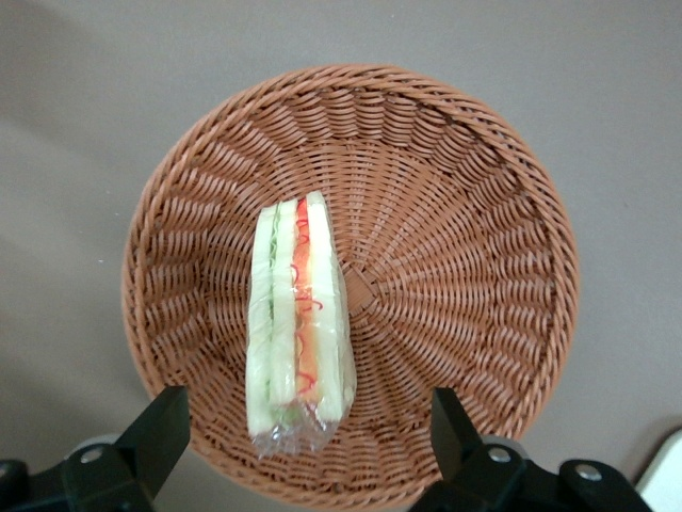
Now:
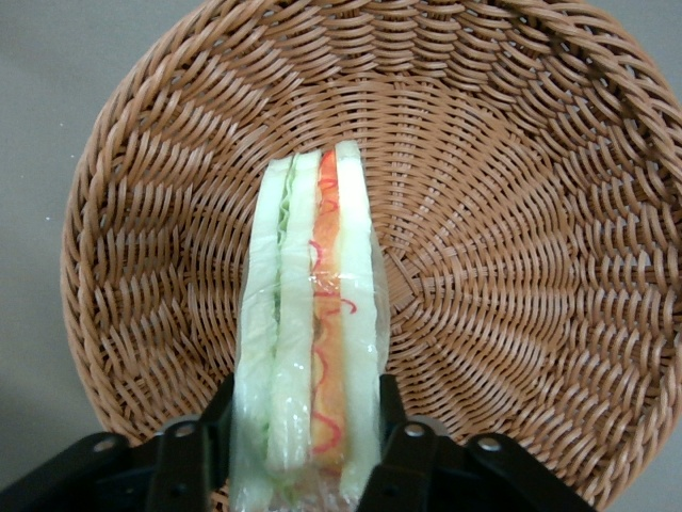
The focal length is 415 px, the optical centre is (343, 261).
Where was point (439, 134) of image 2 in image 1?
[381, 179]
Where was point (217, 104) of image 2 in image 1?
[222, 172]
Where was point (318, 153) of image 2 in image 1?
[295, 200]
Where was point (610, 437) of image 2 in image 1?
[520, 386]
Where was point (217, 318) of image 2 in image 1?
[232, 325]
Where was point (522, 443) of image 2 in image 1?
[465, 399]
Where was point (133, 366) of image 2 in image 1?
[174, 363]
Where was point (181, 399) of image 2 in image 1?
[210, 386]
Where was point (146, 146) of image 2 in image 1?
[175, 207]
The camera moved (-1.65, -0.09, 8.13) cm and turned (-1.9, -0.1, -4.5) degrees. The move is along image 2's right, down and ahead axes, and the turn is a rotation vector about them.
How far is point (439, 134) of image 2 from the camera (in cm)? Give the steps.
Same point in image 1: (381, 179)
Lens distortion: small
Without the rotation = (381, 179) rotated by (1.9, 0.1, 4.5) degrees = (389, 168)
Parallax in x = 389 - 439 = -50 px
Pixels from centre = 389 - 343 = 46 px
Depth = (focal length * move right - pixels from centre * move ahead) / parallax = (415 * (-1.65) - 46 * 8.13) / (-50) = (-684.75 - 373.98) / (-50) = -1058.73 / (-50) = 21.2 cm
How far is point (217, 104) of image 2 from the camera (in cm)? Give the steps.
Same point in image 1: (222, 172)
Lens distortion: small
Without the rotation = (222, 172) rotated by (1.9, 0.1, 4.5) degrees = (230, 148)
Parallax in y = 148 - 104 = 44 px
Pixels from centre = 148 - 261 = -113 px
Depth = (focal length * move down - pixels from centre * move ahead) / parallax = (415 * (-0.09) - (-113) * 8.13) / 44 = (-37.35 - (-918.69)) / 44 = 881.34 / 44 = 20.0 cm
